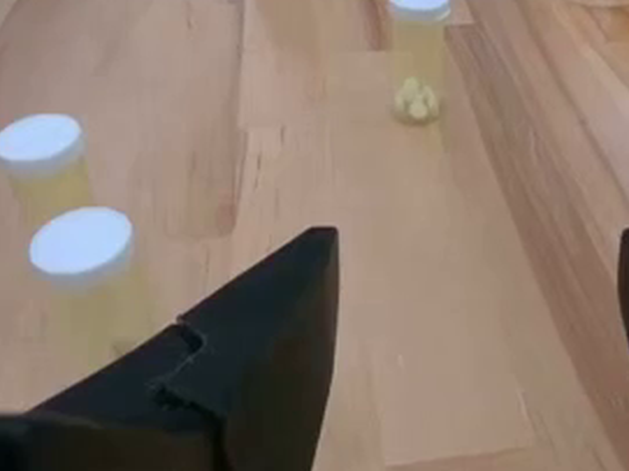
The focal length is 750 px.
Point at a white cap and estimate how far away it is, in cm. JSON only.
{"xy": [84, 240], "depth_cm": 20.5}
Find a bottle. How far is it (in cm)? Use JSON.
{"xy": [418, 8], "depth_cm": 32.8}
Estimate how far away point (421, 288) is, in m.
0.277
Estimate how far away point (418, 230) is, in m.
0.302
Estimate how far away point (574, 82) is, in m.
0.396
